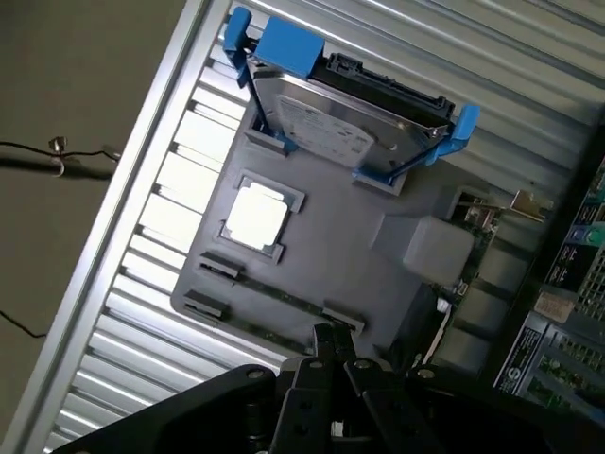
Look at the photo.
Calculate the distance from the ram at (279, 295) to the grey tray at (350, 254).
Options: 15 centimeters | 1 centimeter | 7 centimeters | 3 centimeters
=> 7 centimeters
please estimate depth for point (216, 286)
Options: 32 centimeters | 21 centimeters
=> 32 centimeters
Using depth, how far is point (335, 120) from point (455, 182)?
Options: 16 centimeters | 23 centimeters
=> 16 centimeters
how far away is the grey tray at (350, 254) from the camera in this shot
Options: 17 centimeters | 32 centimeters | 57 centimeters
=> 32 centimeters
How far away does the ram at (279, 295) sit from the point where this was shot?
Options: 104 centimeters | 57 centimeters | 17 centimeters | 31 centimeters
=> 31 centimeters
